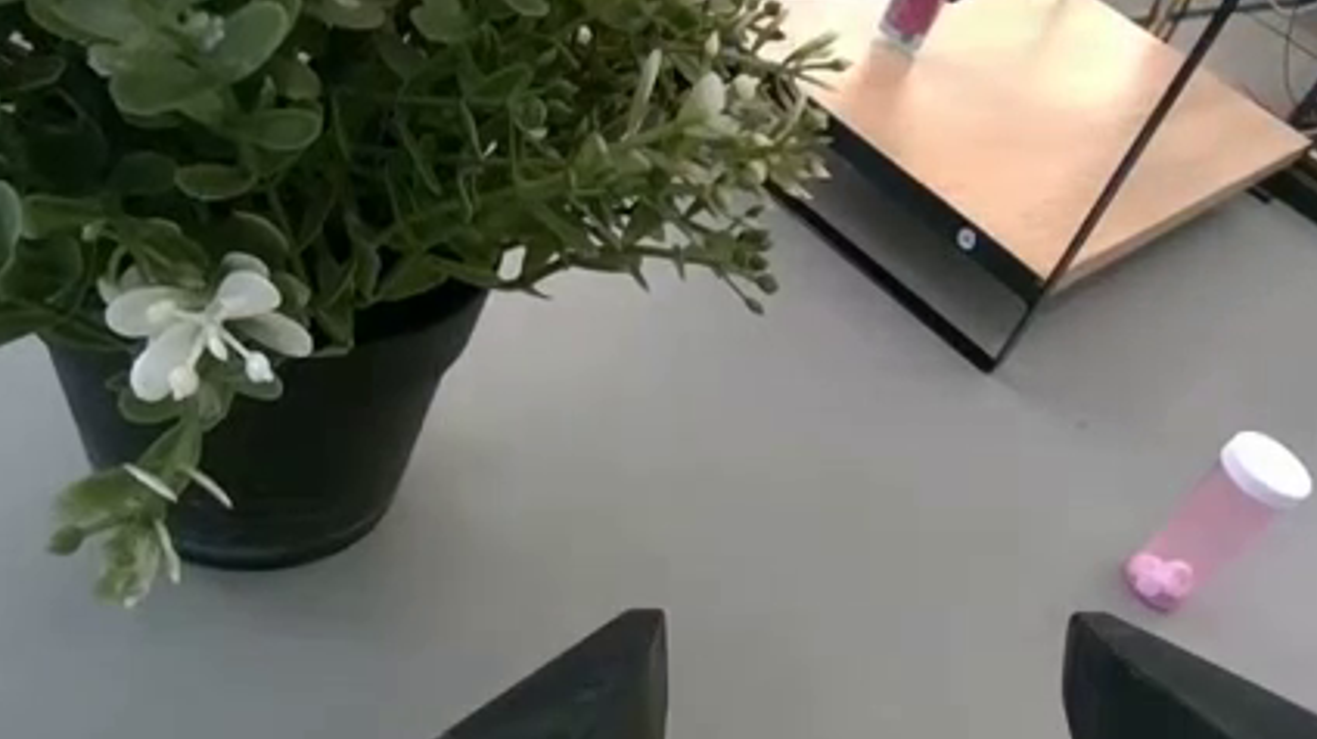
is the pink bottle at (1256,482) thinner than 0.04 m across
yes
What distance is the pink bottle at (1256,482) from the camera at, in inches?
11.6 in
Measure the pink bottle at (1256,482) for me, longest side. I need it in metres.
0.065 m
